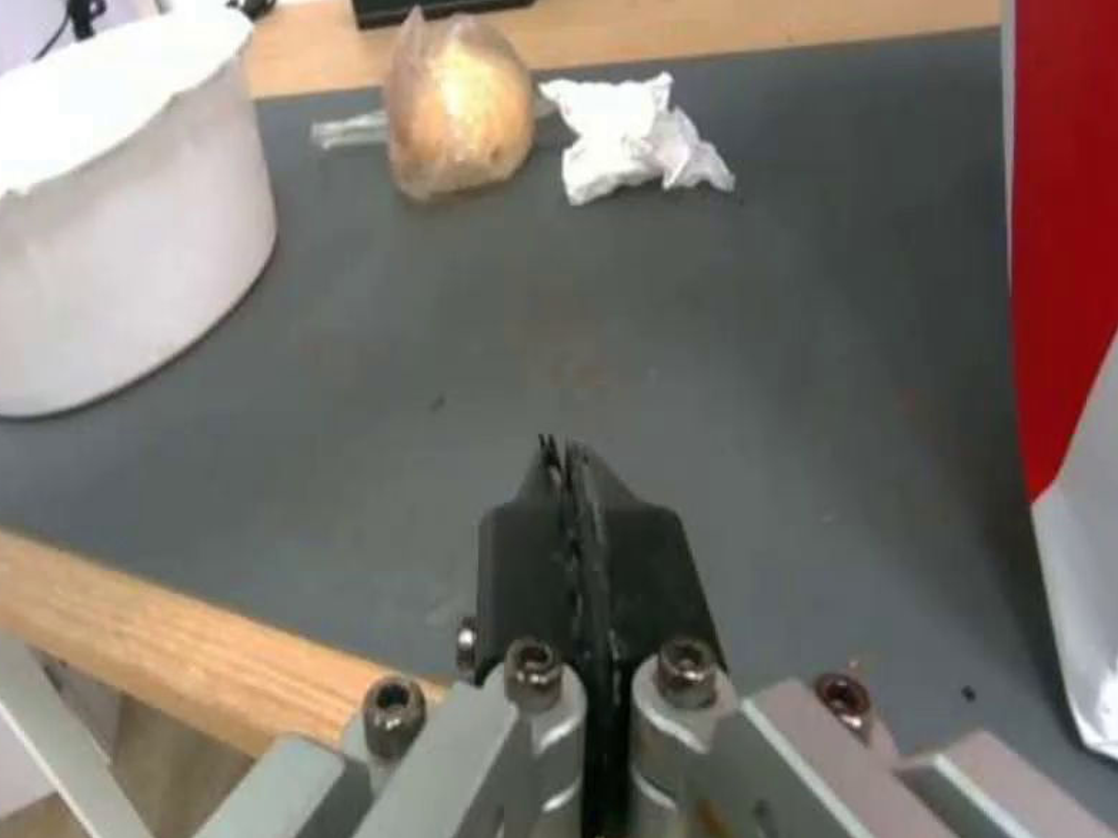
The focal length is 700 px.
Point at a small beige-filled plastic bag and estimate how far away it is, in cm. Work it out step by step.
Pixel: (460, 107)
Endpoints: (387, 69), (511, 174)
Span in the image = √((511 - 387)² + (174 - 69)²) = 162 px
Physical span ≈ 9.4 cm
Depth = focal length · physical span / span in the image = 700 · 9.4 / 162 = 40.6 cm
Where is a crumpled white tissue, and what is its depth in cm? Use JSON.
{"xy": [633, 132], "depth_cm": 36.3}
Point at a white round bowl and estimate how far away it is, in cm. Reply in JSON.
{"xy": [62, 249], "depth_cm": 31.8}
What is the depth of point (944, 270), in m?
0.282
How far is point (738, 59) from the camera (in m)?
0.460
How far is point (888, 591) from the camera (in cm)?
20.1
